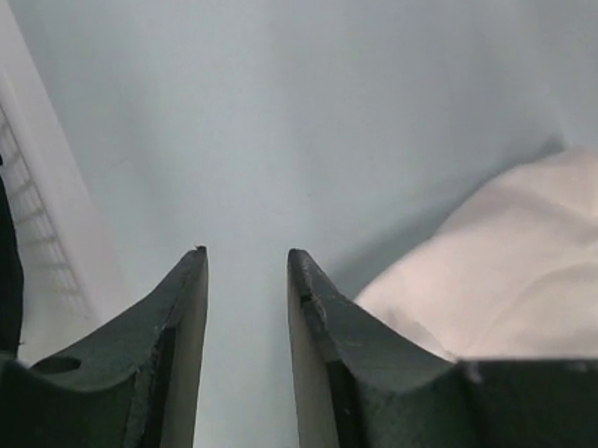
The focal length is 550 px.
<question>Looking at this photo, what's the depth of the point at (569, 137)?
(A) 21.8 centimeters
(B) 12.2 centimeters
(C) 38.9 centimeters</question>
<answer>C</answer>
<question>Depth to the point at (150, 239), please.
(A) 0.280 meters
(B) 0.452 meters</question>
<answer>A</answer>
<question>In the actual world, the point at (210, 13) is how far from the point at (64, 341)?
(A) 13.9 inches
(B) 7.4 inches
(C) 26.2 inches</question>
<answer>B</answer>
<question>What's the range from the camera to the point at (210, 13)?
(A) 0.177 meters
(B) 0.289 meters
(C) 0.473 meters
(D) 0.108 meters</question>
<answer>B</answer>
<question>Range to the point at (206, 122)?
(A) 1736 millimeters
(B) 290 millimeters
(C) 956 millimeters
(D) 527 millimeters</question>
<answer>B</answer>
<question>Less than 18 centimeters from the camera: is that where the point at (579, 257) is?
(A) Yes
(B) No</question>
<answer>B</answer>
